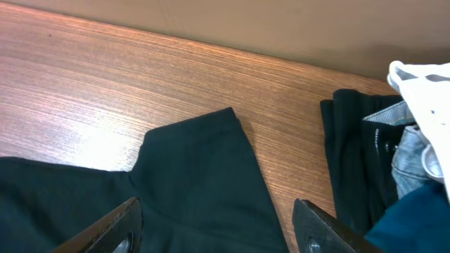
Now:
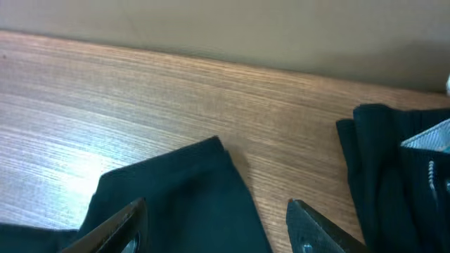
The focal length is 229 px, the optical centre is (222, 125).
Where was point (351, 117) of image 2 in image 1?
[331, 98]
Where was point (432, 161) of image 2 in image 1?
[377, 129]
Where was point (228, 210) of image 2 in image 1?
[236, 162]
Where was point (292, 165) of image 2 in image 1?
[285, 132]
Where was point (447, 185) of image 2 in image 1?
[386, 145]
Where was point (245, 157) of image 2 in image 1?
[250, 125]
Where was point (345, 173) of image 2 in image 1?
[323, 139]
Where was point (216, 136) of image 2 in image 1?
[230, 107]
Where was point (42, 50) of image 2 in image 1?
[82, 31]
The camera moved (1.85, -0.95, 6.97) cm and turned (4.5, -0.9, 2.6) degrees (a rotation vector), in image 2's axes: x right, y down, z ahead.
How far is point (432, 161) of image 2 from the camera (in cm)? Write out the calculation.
In image 1: (377, 129)
Lens distortion: small
Corrected for the turn = (377, 129) rotated by (-4.5, 0.9, -2.6) degrees = (383, 140)
Shift in x = 383 - 432 = -49 px
Pixels from centre = 383 - 222 = 161 px
Depth = (focal length · move right - pixels from centre · move ahead) / shift = (229 · 1.85 - 161 · 6.97) / (-49) = (423.65 - 1122.17) / (-49) = -698.52 / (-49) = 14.3 cm
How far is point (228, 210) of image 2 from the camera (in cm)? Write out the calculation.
In image 1: (236, 162)
Lens distortion: small
Corrected for the turn = (236, 162) rotated by (-4.5, 0.9, -2.6) degrees = (242, 180)
Shift in y = 180 - 210 = -30 px
Pixels from centre = 180 - 125 = 55 px
Depth = (focal length · move down - pixels from centre · move ahead) / shift = (229 · (-0.95) - 55 · 6.97) / (-30) = (-217.55 - 383.35) / (-30) = -600.9 / (-30) = 20.0 cm
